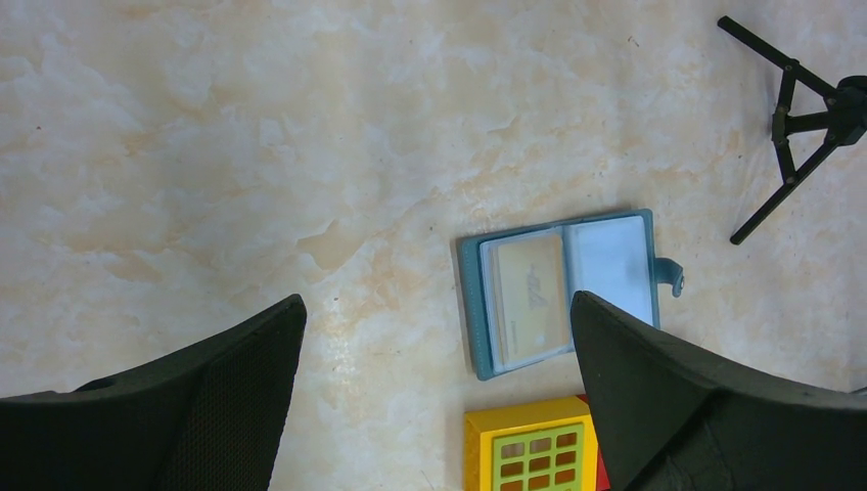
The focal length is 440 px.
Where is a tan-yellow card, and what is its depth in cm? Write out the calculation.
Position in the image: (534, 321)
Edge pixels: (526, 240), (537, 355)
Apparent size = sqrt((537 - 526)**2 + (355 - 240)**2) = 116 px
Physical size ~ 8.6 cm
Distance = focal length * physical size / apparent size = 440 * 8.6 / 116 = 32.6 cm
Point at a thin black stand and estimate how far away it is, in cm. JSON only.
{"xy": [840, 120], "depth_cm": 33.2}
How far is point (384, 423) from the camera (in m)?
0.312
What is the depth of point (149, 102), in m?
0.251
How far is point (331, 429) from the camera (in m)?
0.301
